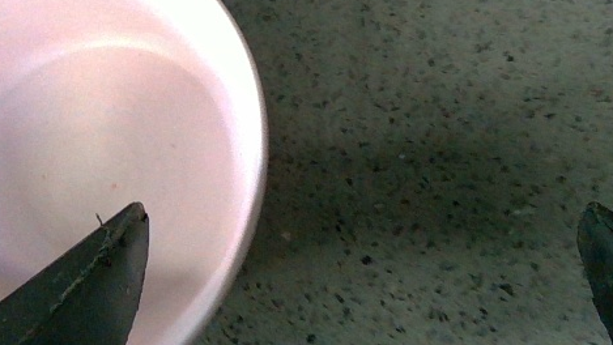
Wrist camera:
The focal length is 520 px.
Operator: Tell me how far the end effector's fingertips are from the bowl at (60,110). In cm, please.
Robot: The gap is 11.1 cm.
